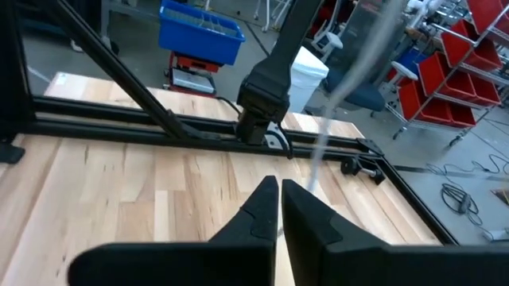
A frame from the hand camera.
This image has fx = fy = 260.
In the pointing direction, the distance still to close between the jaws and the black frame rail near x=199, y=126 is 37 centimeters.
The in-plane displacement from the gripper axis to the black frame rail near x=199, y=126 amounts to 12 centimeters to the left and 9 centimeters down.
